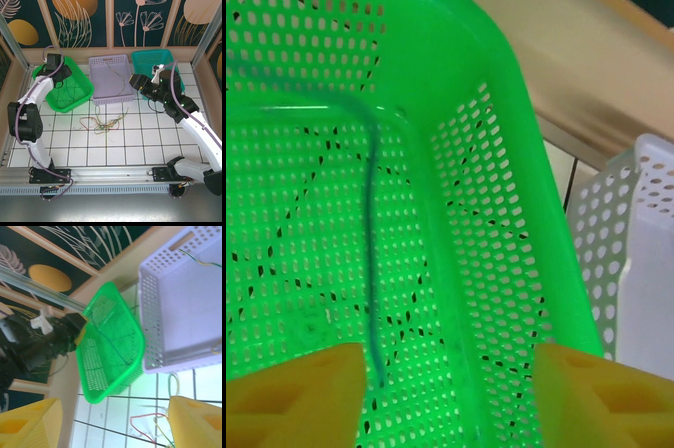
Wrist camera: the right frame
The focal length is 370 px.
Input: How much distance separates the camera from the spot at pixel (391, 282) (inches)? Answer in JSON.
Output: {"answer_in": 10.0}
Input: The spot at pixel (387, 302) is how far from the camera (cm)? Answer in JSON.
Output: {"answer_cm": 24.9}
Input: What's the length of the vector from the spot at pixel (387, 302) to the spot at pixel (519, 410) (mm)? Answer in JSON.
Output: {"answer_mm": 106}
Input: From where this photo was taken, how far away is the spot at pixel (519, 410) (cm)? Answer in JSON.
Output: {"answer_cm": 21.6}
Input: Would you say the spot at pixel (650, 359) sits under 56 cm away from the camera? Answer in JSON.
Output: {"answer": true}
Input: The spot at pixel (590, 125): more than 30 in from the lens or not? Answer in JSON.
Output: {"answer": false}
